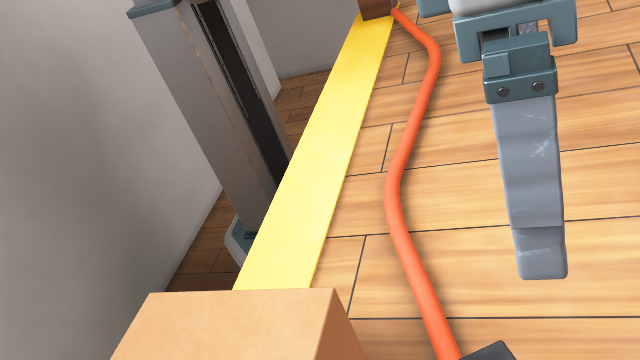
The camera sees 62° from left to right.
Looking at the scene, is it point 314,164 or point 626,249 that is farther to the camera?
point 314,164

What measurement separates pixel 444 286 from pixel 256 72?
3.268ft

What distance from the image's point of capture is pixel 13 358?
1310 millimetres

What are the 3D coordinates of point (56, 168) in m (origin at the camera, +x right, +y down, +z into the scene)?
(-0.743, -0.032, 1.488)

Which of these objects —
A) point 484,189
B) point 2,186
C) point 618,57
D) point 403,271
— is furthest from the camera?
point 2,186

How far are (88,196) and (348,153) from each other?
1103 mm

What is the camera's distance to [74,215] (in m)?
1.528

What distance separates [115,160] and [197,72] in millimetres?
669

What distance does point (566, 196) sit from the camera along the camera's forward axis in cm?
56.9

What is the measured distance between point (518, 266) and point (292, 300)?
0.186 m

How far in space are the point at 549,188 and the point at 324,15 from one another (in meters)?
2.610

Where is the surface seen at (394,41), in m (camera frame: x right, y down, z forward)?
(0.147, -0.273, 1.040)

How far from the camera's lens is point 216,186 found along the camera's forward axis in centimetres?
221.9

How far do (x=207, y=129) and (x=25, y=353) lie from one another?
0.739m

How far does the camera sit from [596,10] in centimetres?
87.3

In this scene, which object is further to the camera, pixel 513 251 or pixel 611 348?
pixel 513 251

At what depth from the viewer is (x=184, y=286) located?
72.25 inches

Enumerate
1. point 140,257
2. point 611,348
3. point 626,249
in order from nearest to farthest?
point 611,348 → point 626,249 → point 140,257

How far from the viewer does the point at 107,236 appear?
1635 millimetres

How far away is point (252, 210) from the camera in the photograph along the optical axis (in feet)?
4.690

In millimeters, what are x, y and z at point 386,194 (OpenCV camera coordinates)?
(81, 18, 642)

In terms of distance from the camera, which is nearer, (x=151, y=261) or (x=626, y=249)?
(x=626, y=249)

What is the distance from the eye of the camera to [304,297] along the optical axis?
1.342 feet
